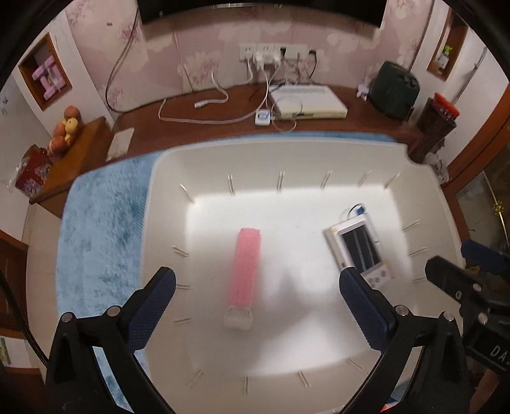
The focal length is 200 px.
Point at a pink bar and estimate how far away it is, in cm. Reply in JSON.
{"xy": [244, 267], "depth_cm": 18.9}
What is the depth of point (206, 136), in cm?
69.2
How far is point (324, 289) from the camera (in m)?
0.201
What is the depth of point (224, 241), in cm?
22.2
